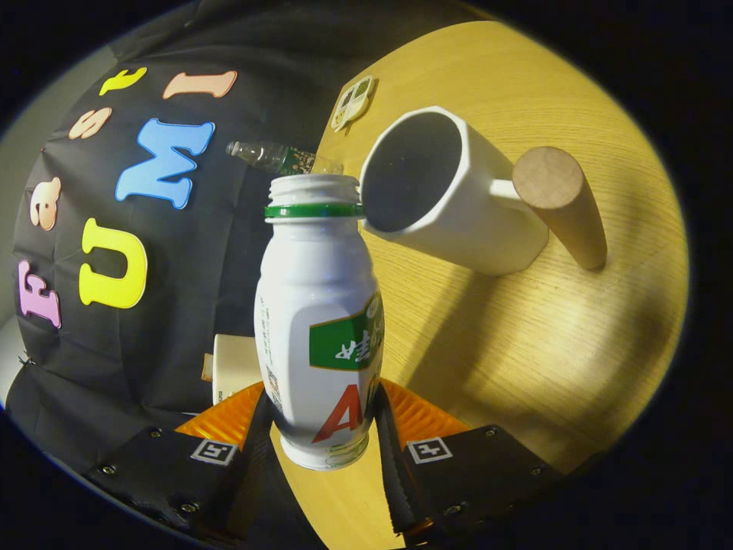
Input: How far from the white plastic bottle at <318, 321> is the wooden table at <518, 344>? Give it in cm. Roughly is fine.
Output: 14
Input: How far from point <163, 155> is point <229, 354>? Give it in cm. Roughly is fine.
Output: 74
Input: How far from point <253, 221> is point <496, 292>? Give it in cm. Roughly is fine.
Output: 74
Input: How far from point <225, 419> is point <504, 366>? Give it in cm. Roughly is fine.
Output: 17
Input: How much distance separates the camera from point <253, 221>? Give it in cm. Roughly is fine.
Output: 71
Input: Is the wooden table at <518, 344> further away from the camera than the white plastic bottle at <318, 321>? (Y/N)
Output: Y.
